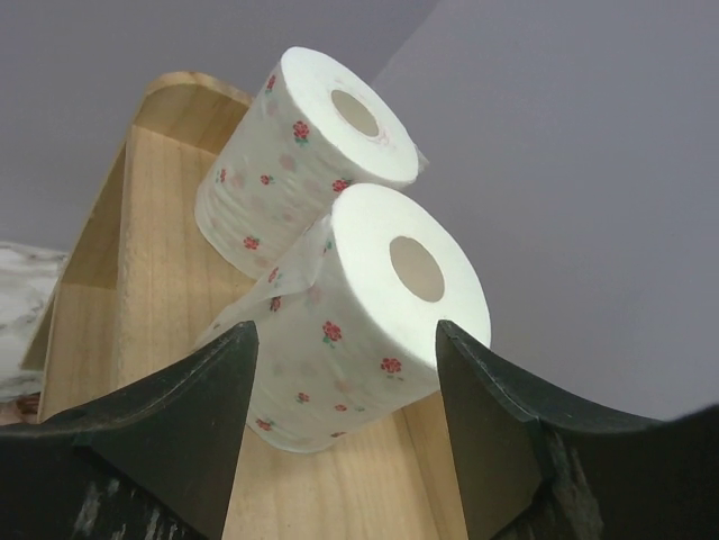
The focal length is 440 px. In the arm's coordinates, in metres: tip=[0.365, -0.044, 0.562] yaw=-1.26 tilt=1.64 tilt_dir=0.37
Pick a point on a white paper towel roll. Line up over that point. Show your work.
White paper towel roll: at (318, 134)
Going straight down, the gripper lands at: (196, 451)
Error right in the image ~ -0.017 m, after correcting for the viewing angle (in raw pixels, the point is right of the landing spot)
Error up in the image ~ 0.122 m
Image right, in the arm's axes = (cos(yaw), sin(yaw)) = (cos(-1.26), sin(-1.26)) = (0.306, -0.952)
Image up, in the arm's axes = (-sin(yaw), cos(yaw)) = (0.952, 0.306)
Move = error right * image right + error up * image up = -0.017 * (0.306, -0.952) + 0.122 * (0.952, 0.306) = (0.111, 0.054) m
Goal = tip + move = (0.365, -0.044) + (0.111, 0.054) = (0.476, 0.010) m
Distance to move = sqrt(0.111**2 + 0.054**2) = 0.123 m
Lined up already (within 0.02 m)? 0.123 >= 0.02, so no
